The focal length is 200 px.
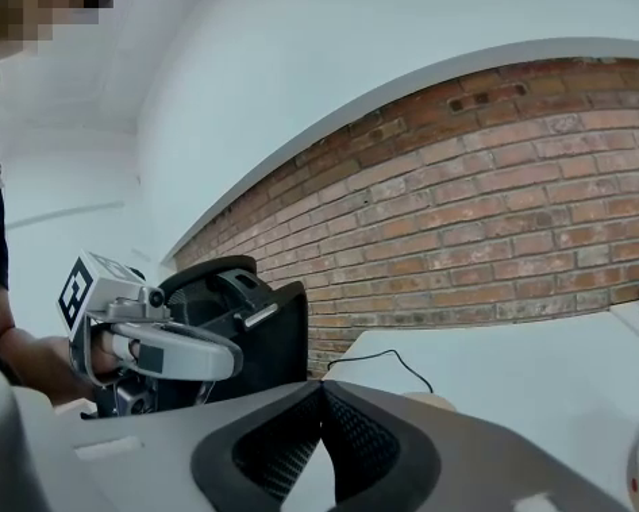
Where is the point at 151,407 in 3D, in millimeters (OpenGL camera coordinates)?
(-159, -134, -128)

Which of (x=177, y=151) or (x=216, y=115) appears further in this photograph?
(x=177, y=151)

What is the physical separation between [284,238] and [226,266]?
47.7 cm

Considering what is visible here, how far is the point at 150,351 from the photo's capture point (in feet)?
0.372

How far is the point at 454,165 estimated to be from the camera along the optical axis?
481 mm

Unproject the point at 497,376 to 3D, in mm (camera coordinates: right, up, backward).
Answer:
(362, -233, -287)

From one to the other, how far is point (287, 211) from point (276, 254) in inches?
8.11

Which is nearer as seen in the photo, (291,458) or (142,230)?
(291,458)

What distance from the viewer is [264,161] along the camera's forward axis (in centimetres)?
69.4

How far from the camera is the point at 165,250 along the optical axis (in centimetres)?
153.6

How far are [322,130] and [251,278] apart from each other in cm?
49.9

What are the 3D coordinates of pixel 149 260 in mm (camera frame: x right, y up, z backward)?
(-1767, 4, -1795)

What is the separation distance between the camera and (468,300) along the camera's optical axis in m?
0.502

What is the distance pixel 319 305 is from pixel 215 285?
0.503 meters

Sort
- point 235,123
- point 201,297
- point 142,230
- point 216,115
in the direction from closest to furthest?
point 201,297, point 235,123, point 216,115, point 142,230

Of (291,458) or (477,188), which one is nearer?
(291,458)

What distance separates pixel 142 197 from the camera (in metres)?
1.822

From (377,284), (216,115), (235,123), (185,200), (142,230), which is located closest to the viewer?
(377,284)

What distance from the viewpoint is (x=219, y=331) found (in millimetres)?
321

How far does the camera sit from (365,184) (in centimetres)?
64.1

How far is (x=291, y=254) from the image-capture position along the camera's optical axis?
878mm

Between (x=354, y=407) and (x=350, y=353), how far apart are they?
57.2 centimetres

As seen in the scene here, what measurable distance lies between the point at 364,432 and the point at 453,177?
0.621 meters
